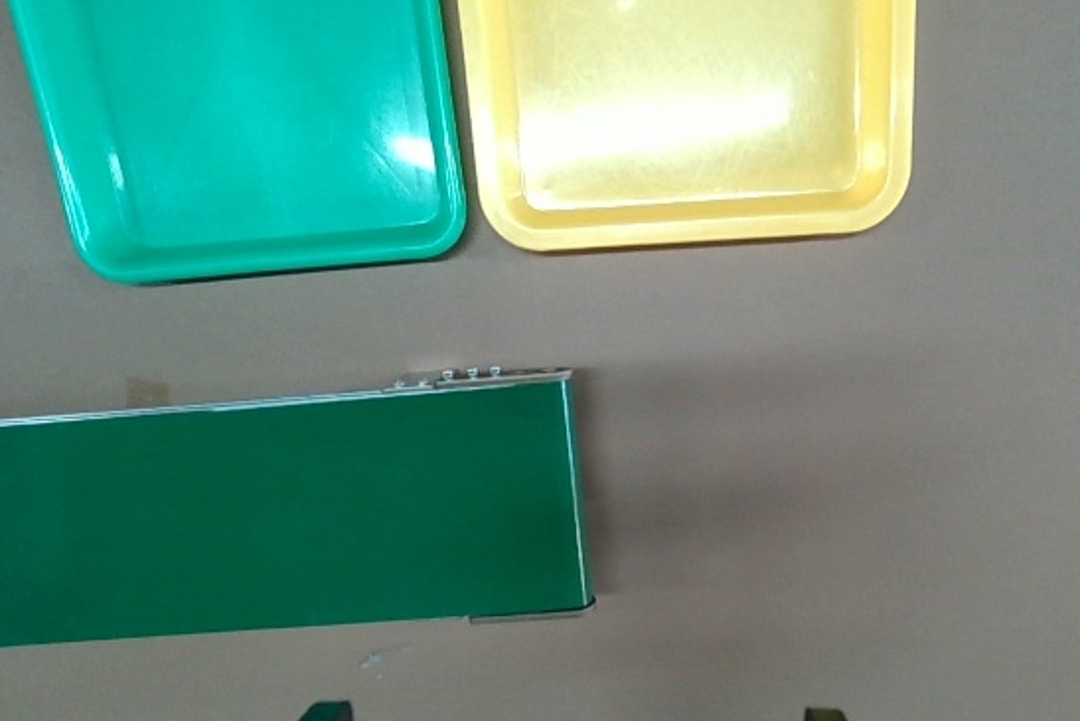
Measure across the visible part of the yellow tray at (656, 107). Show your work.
Real size ≈ 26.3 cm
Edge pixels: (472, 110), (911, 110)
Size in pixels = 911 - 472 = 439 px
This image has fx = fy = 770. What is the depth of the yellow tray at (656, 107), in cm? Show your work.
Depth = focal length × real size / size in pixels = 770 × 26.3 / 439 = 46.1 cm
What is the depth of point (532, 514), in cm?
48.0
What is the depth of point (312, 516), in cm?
48.0
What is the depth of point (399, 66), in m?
0.476
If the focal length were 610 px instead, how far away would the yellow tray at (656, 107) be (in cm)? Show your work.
Depth = focal length × real size / size in pixels = 610 × 26.3 / 439 = 36.5 cm
